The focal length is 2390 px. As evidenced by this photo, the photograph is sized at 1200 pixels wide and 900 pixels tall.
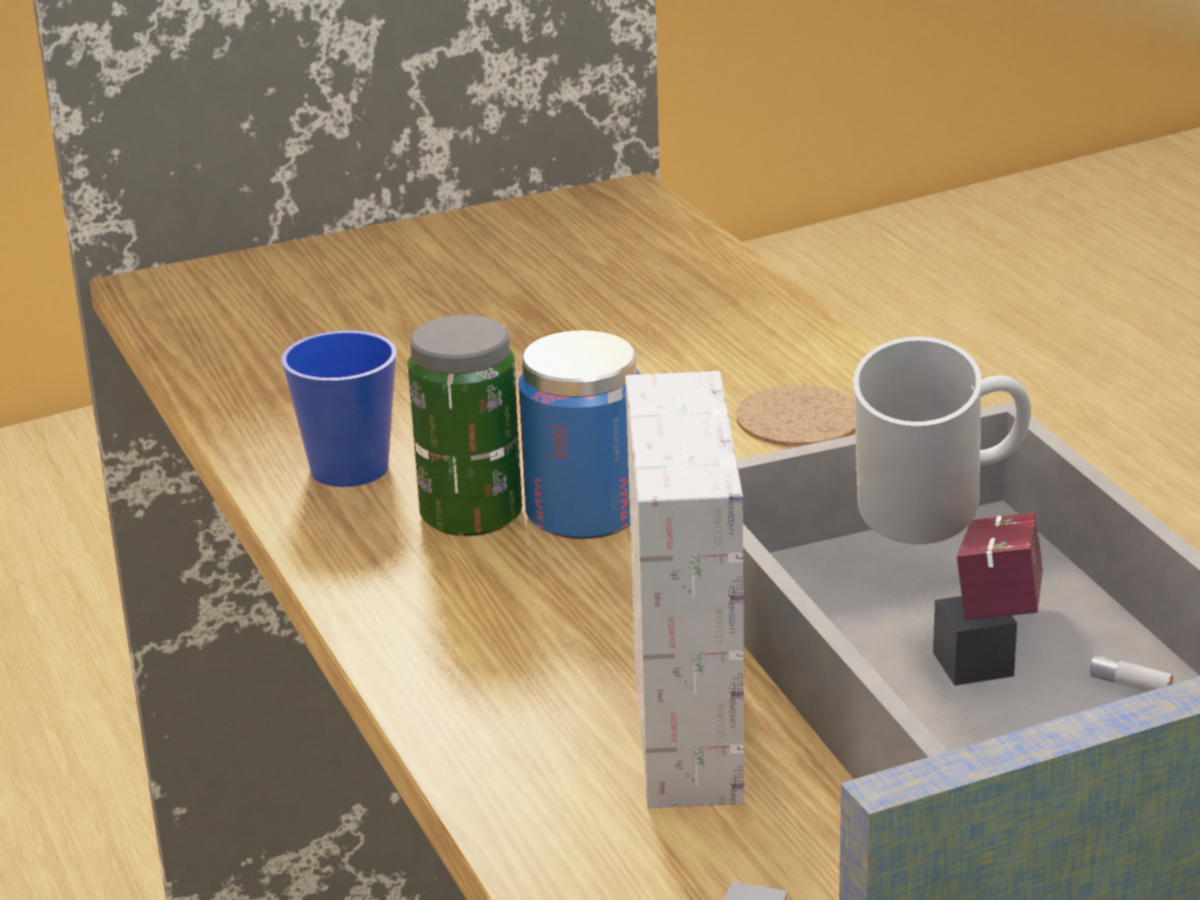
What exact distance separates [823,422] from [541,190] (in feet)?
1.836

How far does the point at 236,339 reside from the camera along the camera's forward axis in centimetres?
202.0

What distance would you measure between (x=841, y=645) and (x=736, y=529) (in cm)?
14.1

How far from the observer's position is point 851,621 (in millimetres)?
1584

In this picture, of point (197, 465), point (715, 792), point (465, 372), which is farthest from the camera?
point (197, 465)

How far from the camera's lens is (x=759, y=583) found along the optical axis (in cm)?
151.8

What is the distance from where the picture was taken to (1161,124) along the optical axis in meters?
4.720

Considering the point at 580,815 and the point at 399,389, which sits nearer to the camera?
the point at 580,815

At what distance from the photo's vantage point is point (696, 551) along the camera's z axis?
1.331 metres

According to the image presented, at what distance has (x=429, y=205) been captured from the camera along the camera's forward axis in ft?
7.393

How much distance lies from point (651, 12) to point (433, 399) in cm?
73.6

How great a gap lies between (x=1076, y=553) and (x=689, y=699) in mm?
384

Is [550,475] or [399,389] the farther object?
[399,389]

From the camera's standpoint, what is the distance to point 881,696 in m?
1.375

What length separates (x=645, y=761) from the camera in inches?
55.28

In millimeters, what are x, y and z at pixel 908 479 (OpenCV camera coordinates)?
(198, 19, 1530)

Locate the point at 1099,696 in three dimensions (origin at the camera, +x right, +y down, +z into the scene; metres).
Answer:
(0.313, 0.155, 1.496)
